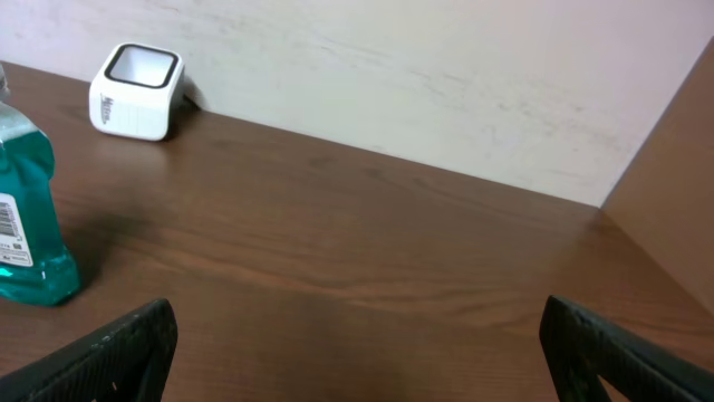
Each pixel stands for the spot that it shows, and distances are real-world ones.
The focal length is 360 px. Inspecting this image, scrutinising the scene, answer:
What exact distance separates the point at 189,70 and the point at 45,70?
217mm

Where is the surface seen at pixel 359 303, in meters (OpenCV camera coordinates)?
(0.005, 0.093, 0.326)

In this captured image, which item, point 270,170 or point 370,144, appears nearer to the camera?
point 270,170

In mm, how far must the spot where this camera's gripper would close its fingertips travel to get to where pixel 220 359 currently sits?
194

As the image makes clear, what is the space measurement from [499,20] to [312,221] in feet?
1.292

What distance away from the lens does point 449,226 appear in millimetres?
479

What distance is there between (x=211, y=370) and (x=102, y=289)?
0.107m

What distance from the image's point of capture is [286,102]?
571 mm

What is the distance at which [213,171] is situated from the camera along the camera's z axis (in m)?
0.441

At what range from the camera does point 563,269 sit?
465 mm

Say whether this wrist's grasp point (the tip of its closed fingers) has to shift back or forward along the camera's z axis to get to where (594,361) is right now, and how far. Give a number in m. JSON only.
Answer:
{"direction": "back", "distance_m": 0.018}

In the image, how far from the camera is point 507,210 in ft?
1.851

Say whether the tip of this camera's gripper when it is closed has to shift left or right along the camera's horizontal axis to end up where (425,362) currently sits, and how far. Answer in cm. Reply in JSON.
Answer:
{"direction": "right", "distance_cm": 5.8}

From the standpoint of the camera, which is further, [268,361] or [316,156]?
[316,156]

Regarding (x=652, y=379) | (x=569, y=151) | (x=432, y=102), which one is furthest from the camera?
(x=569, y=151)

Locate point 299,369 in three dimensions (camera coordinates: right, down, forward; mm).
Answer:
(-39, 121, 257)

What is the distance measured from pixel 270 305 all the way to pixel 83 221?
7.32 inches

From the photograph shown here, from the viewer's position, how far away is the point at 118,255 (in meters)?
0.298

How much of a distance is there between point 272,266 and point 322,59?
0.340 meters

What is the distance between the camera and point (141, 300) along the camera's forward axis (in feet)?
0.883

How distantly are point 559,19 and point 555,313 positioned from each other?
568 millimetres

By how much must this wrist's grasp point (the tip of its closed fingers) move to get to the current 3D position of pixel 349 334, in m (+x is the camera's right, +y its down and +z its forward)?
(-0.003, 0.075, 0.199)

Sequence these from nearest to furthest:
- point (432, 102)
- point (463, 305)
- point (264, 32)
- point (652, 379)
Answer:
1. point (652, 379)
2. point (463, 305)
3. point (264, 32)
4. point (432, 102)

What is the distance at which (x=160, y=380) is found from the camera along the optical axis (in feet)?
0.280

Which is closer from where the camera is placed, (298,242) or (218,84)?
(298,242)

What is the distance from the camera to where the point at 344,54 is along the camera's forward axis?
535 millimetres

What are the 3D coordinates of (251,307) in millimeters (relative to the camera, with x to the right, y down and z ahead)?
(-82, 87, 290)
